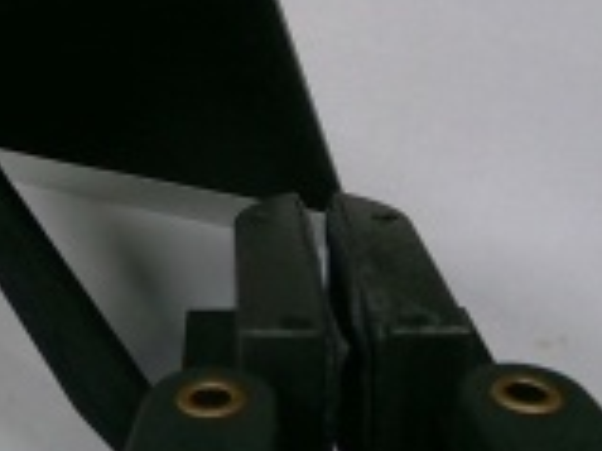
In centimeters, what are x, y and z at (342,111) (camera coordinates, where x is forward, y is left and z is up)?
(27.6, -1.4, 3.8)

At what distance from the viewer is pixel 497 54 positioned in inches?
11.20

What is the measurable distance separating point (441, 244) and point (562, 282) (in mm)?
35

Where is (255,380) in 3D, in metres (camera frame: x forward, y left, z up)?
(0.073, 0.004, -0.014)

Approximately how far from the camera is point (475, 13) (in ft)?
0.976

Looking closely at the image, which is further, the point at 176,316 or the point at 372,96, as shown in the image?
the point at 372,96

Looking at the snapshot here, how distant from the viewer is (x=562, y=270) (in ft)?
0.773

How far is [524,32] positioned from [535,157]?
0.182 ft

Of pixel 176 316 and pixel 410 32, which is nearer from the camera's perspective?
pixel 176 316

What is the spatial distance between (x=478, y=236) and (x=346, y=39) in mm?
94

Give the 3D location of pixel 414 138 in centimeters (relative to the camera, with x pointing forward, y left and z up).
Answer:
(26.7, -3.6, 2.8)

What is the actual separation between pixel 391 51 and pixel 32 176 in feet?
0.429

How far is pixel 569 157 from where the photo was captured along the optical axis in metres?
0.258

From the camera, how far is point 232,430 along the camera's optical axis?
0.218 ft

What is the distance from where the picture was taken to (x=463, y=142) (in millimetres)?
265

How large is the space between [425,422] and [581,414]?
0.58 inches

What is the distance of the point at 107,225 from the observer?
259mm

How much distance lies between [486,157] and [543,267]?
42 mm

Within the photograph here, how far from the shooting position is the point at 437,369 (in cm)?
7.7

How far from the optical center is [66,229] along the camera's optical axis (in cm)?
26.0
